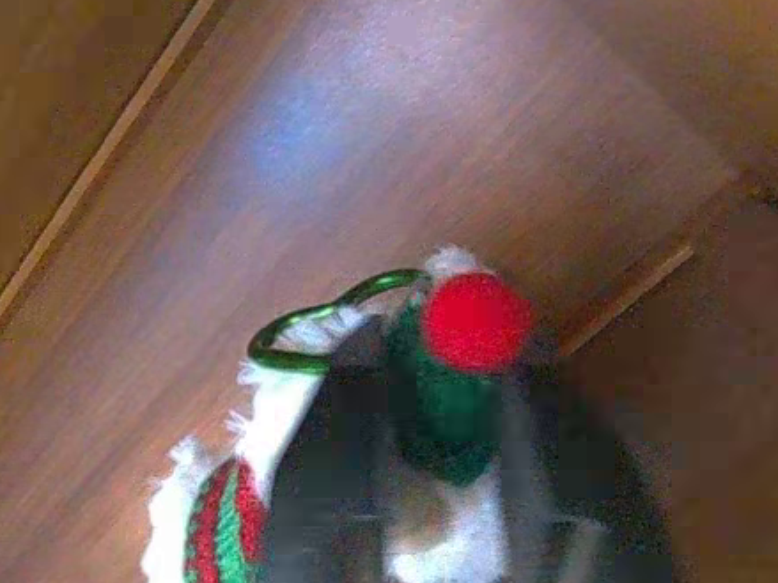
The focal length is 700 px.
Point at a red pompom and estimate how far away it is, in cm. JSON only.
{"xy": [477, 321], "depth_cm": 9.9}
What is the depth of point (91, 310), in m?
0.272
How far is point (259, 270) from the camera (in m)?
0.248
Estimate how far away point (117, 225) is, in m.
0.256
